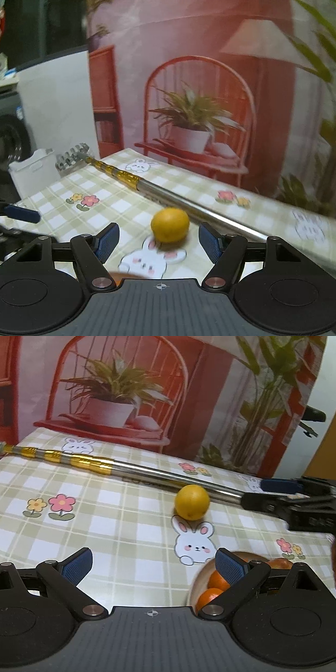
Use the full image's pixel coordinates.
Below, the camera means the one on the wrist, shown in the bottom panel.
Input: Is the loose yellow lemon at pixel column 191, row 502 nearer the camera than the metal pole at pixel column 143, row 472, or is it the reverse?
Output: The loose yellow lemon
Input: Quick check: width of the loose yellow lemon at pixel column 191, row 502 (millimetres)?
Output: 52 mm
